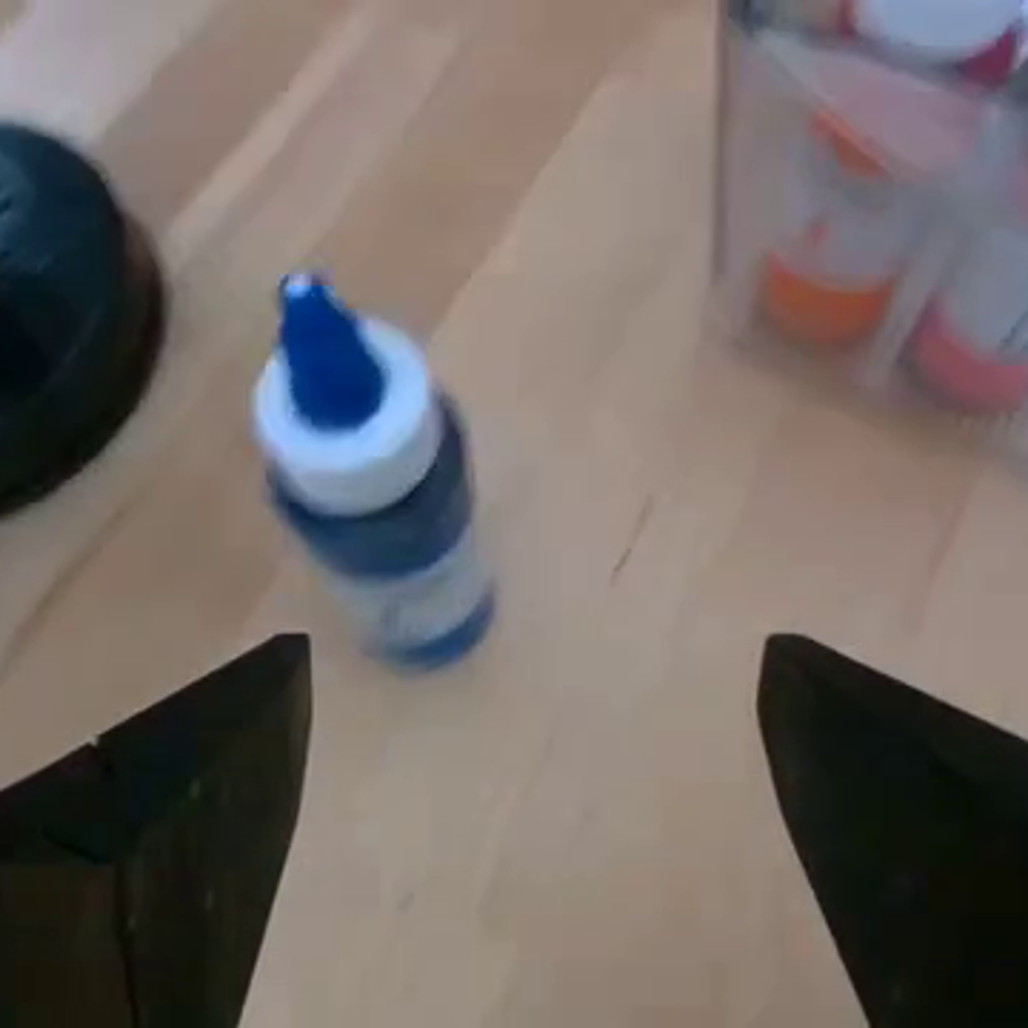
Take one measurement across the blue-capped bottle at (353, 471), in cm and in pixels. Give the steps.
True size ~ 3.1 cm
Endpoints: (273, 490), (463, 447)
Size in the image = sqrt((463 - 273)**2 + (490 - 447)**2) = 195 px
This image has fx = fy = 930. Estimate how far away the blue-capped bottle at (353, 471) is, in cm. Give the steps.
Depth = focal length * true size / size in the image = 930 * 3.1 / 195 = 14.8 cm
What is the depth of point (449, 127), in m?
0.288
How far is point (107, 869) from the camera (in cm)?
6.2
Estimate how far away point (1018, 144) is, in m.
0.169
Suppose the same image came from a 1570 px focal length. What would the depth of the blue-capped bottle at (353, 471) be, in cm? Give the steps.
Depth = focal length * true size / size in the image = 1570 * 3.1 / 195 = 25.0 cm
